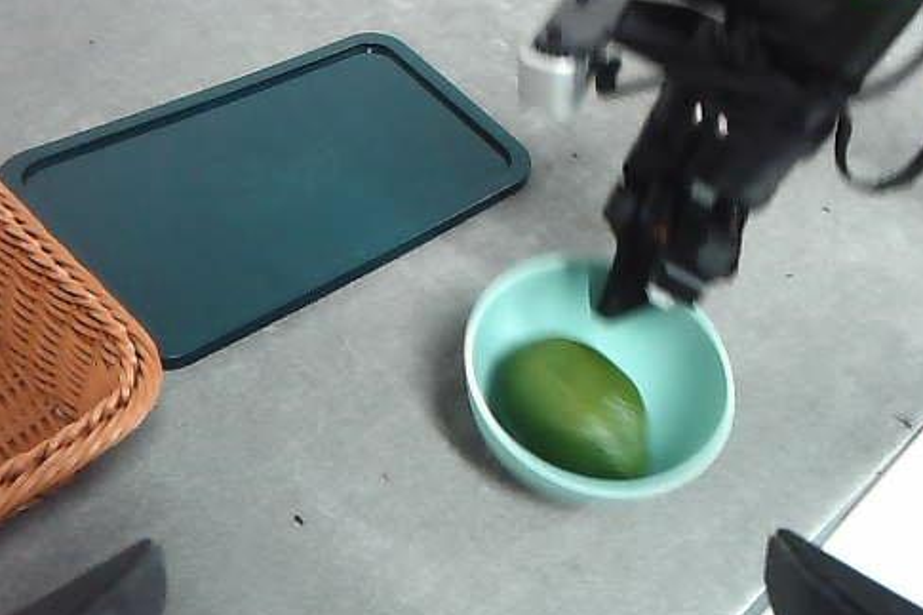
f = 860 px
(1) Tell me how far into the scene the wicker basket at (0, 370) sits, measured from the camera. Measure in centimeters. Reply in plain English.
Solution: Estimated at 38.6cm.
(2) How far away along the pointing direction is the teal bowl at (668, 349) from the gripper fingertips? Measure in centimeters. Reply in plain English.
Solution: Roughly 28.1cm.
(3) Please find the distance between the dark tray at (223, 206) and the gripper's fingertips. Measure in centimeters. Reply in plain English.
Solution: About 39.5cm straight-line.
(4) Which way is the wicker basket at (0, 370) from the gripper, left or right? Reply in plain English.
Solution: It's left for the wicker basket at (0, 370).
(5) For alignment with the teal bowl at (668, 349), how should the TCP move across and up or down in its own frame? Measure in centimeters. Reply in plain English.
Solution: To line the gripper up with the teal bowl at (668, 349) in its own frame, it should move 9.4cm right and 7.2cm down.
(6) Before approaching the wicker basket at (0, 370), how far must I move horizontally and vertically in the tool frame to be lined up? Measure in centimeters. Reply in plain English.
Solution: It's 20.9cm left and 7.2cm down in the gripper's frame.
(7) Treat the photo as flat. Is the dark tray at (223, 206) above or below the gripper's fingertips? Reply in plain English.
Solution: In the photo, the dark tray at (223, 206) is above the gripper's fingertips.
